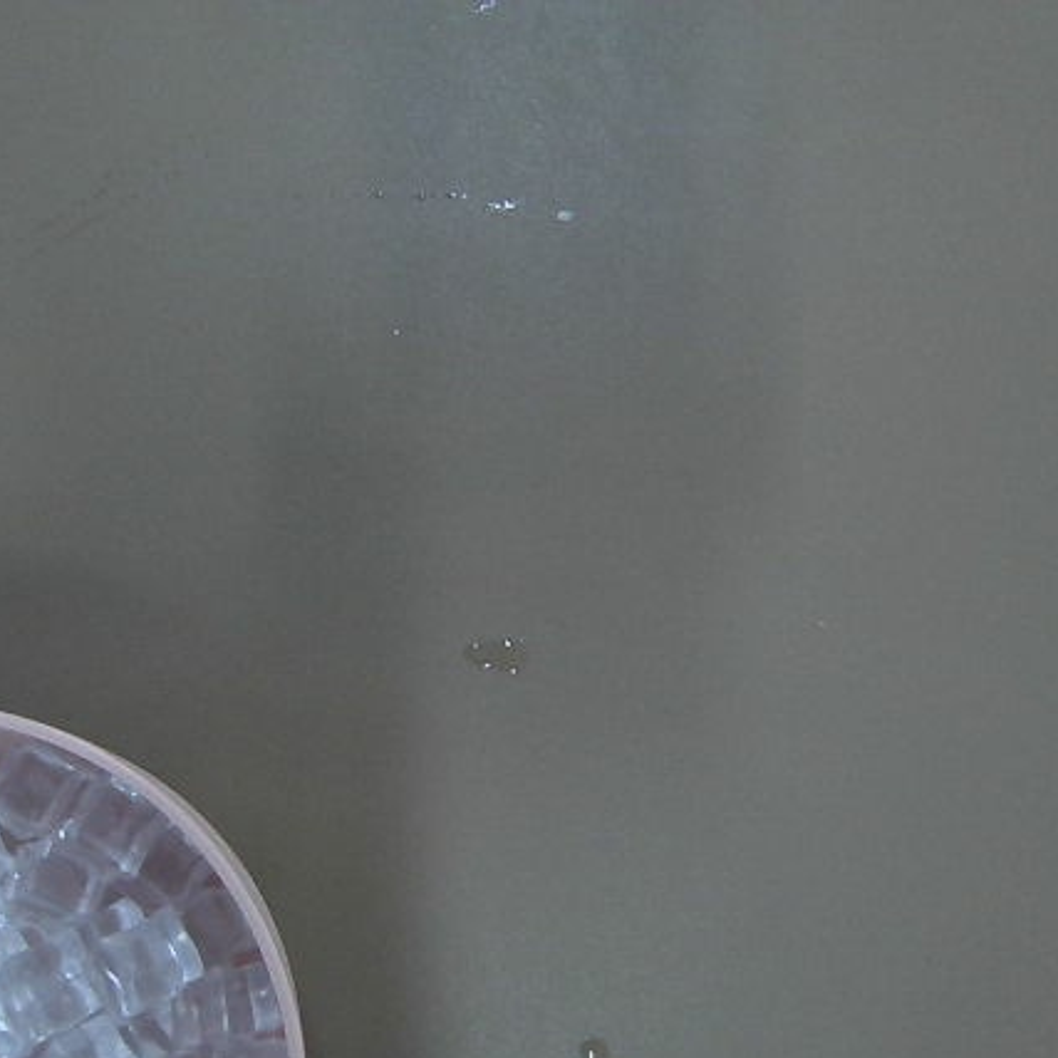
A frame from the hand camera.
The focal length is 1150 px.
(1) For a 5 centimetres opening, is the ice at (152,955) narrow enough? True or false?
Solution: True
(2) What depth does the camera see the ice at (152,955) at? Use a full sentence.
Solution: Measured from the camera, the ice at (152,955) is 32.4 centimetres away.
